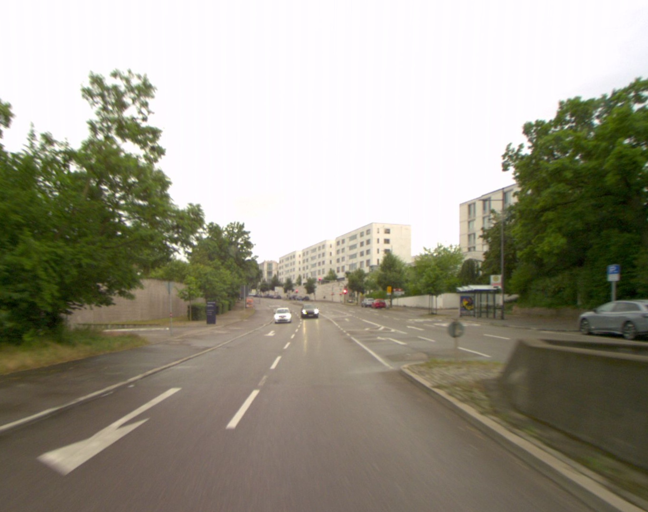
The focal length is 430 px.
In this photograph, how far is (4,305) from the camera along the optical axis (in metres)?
10.5

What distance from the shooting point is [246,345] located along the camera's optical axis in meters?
20.2

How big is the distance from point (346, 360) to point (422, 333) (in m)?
12.6

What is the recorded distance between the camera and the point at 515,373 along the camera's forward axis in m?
7.04

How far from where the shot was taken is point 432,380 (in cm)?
920

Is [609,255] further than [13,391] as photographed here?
Yes

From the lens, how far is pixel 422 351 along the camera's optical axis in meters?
16.1

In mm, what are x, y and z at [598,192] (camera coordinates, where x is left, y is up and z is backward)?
(-17735, 3849, -32905)

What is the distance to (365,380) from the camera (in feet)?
33.2

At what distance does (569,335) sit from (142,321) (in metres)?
35.6

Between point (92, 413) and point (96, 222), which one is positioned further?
point (96, 222)

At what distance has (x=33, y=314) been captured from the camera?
12371 millimetres

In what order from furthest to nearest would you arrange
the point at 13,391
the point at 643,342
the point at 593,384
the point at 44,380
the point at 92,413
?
1. the point at 643,342
2. the point at 44,380
3. the point at 13,391
4. the point at 92,413
5. the point at 593,384

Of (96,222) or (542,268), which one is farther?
(542,268)

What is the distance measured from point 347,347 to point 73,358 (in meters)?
10.7

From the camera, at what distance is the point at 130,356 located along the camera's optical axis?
582 inches

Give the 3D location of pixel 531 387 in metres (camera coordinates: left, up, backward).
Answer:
(-2.42, -1.61, -5.45)

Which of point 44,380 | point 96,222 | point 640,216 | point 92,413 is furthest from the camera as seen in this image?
point 640,216

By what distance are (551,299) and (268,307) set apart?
49197 mm

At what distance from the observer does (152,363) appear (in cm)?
1310

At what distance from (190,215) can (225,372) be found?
5.30 m

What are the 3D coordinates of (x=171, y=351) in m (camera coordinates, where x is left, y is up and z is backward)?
(6.42, -3.98, -16.83)

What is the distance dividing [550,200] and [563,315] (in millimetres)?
9714
